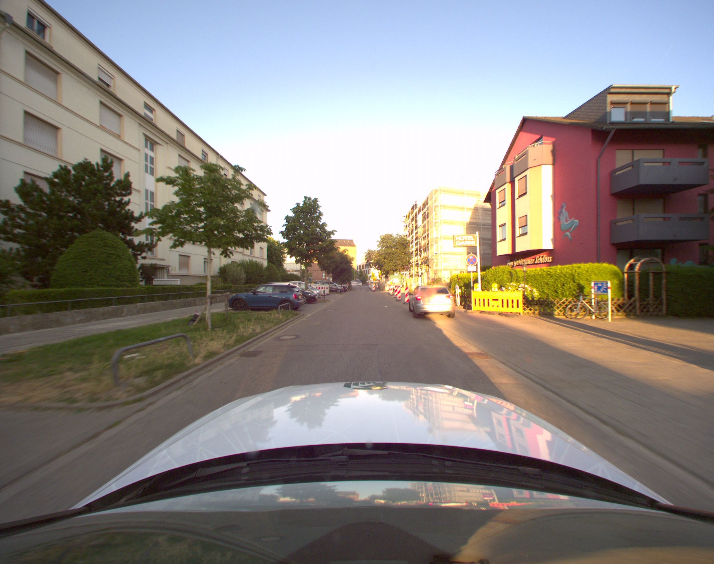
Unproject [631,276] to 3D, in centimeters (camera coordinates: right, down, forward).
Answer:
(1337, -19, 1323)

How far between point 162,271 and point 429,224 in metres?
30.0

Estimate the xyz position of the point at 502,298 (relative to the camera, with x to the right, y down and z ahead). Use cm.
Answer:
(637, 80, 1213)

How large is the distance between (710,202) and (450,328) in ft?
61.4

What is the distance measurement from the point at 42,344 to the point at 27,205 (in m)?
9.94

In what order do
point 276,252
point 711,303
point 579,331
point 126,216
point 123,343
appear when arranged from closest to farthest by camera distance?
point 123,343 → point 579,331 → point 711,303 → point 126,216 → point 276,252

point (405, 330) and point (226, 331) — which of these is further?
point (405, 330)

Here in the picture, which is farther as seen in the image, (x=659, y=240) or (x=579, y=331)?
(x=659, y=240)

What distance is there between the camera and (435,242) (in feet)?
122

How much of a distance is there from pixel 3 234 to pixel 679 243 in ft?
109

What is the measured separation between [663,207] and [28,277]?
31438 millimetres

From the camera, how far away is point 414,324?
1001 centimetres

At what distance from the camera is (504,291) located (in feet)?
44.2

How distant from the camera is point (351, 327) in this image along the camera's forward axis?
9.40m

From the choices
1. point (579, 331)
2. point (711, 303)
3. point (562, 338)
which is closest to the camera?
point (562, 338)

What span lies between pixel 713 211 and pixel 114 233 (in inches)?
1201

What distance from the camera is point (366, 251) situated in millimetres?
50808

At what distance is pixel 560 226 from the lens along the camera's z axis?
17.3m

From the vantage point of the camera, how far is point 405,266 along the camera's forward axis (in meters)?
56.3

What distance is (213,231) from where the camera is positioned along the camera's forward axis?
8.48m

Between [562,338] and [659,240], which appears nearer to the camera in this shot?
[562,338]

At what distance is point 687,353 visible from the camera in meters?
5.54

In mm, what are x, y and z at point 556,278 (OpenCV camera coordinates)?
(9435, -77, 12998)
